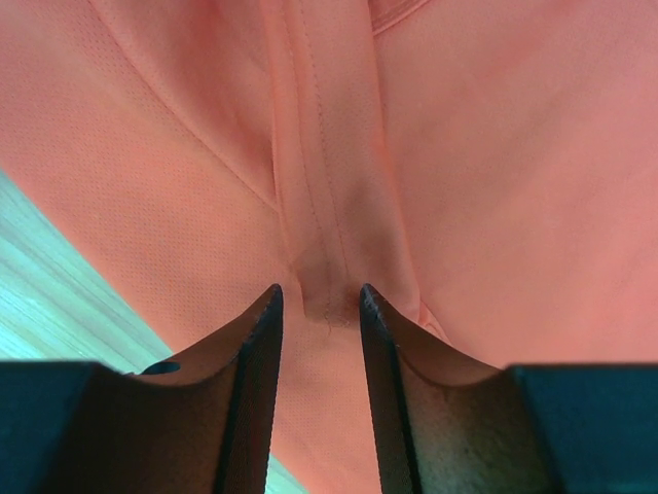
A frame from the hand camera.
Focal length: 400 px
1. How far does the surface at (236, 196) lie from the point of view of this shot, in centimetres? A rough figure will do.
15
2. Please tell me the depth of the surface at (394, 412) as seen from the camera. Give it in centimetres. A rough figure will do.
8
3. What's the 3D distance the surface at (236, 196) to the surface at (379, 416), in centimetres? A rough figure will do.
9
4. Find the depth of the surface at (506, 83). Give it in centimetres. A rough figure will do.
15
